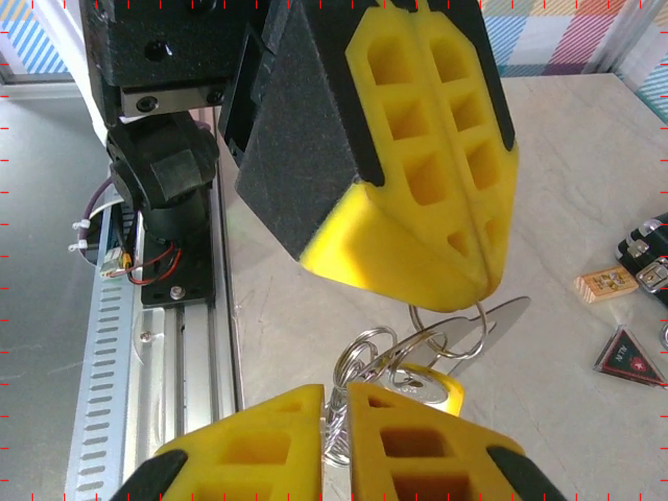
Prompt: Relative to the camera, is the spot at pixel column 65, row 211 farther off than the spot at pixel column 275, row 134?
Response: Yes

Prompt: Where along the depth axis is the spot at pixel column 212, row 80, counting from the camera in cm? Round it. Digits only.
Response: 11

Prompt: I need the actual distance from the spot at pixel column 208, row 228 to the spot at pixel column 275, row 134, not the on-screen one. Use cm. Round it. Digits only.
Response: 37

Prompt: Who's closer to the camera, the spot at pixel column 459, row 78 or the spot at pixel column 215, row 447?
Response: spot at pixel column 215, row 447

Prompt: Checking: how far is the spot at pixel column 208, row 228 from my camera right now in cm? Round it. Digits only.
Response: 44

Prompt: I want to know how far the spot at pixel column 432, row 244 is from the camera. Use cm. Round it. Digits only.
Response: 8

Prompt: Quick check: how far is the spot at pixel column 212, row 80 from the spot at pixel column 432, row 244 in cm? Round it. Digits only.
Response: 7

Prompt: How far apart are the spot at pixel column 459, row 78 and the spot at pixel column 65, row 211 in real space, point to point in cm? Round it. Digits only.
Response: 49

